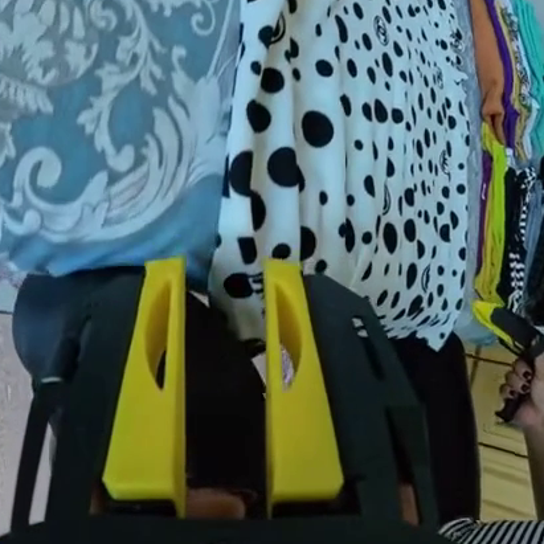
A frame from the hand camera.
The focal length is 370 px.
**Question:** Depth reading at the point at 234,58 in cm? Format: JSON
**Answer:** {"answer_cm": 24.6}

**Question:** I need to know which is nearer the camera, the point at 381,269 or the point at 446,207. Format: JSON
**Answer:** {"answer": "point at 381,269"}

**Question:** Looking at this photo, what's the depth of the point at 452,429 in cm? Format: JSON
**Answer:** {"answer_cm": 59.1}

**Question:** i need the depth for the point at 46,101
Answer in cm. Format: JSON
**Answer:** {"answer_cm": 15.3}

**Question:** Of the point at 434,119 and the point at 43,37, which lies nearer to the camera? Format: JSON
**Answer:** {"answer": "point at 43,37"}

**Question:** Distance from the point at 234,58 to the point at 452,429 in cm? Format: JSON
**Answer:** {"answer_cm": 65.4}

